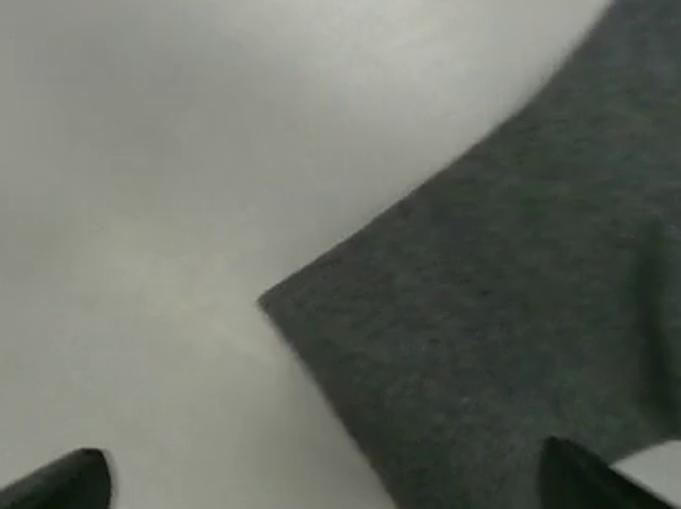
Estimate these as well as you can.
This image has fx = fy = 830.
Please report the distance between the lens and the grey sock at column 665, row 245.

It's about 19.5 centimeters away.

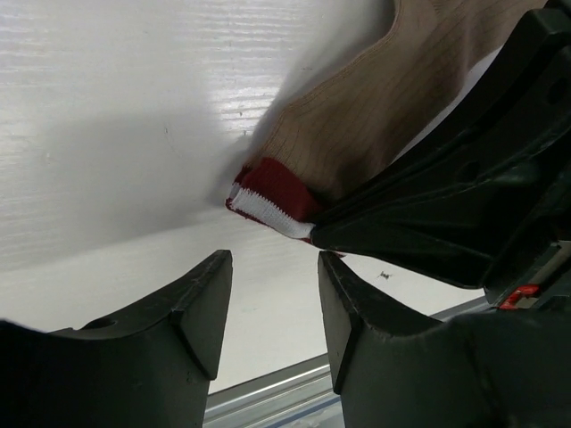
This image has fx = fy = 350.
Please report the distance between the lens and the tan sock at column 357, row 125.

It's about 17.2 centimeters away.

